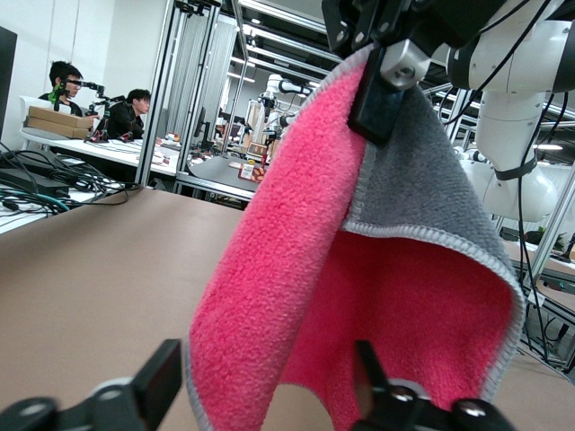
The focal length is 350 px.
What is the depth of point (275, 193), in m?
0.176
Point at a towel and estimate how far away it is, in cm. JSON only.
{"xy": [374, 280], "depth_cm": 23.3}
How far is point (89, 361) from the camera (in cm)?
42.2
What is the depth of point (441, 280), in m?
0.198
